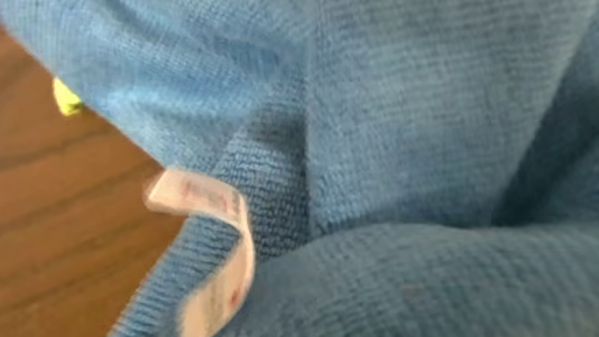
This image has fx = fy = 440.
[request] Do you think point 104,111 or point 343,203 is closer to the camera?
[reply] Point 343,203.
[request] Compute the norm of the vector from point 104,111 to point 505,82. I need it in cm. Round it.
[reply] 12 cm.
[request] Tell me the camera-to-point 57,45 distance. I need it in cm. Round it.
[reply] 13 cm.
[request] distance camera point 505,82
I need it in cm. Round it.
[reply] 8 cm.
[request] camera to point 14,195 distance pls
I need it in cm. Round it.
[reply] 15 cm.
